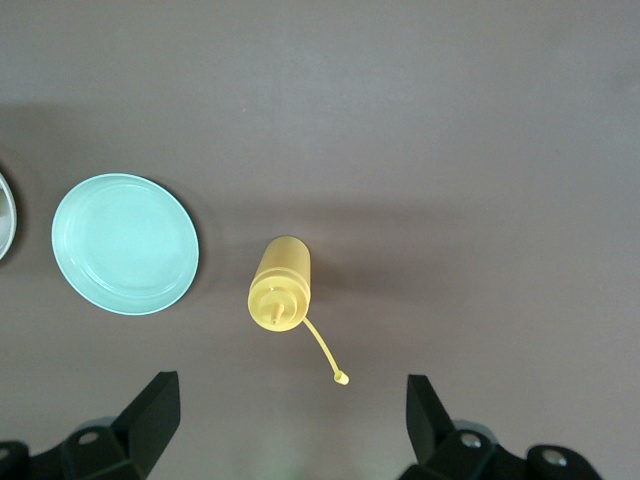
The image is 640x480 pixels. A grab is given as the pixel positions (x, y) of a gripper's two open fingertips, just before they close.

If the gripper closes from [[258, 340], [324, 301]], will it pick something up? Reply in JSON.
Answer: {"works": false, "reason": "slips"}

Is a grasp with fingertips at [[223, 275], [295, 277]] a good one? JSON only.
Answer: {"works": false, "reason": "finger_hits_object"}

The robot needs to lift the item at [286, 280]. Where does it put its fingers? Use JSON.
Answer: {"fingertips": [[244, 284], [315, 312]]}

